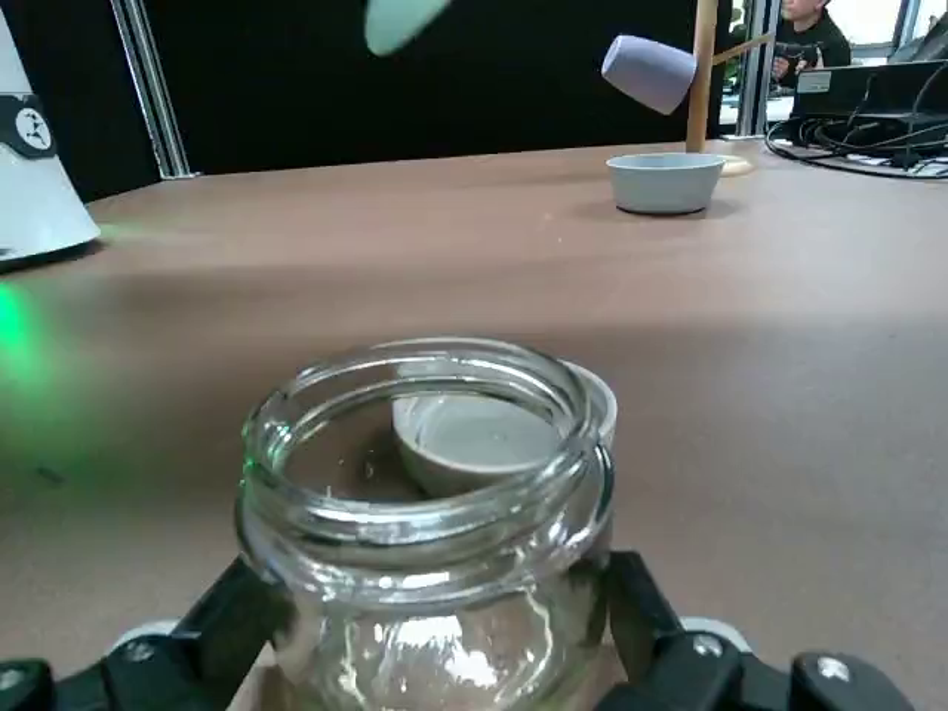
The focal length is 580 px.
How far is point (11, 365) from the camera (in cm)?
33.7
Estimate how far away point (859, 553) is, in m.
0.165
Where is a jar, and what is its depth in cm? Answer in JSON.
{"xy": [459, 603], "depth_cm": 11.5}
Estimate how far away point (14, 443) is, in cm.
25.5
